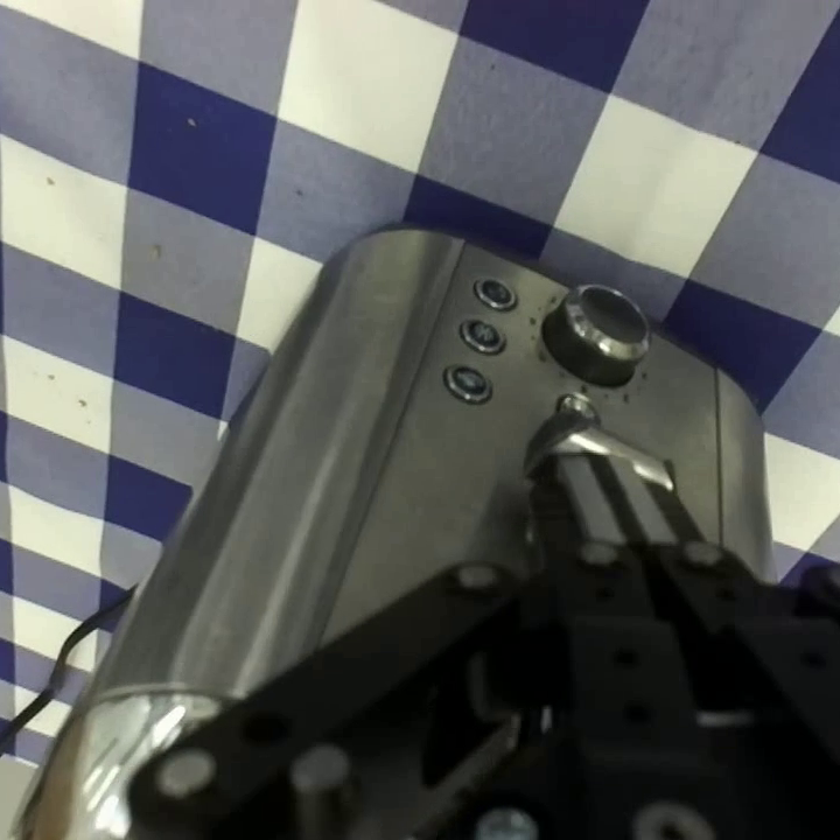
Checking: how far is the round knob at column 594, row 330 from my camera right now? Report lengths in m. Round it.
Roughly 0.21 m.
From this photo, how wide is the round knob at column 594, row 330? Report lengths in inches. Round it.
Roughly 1 in.
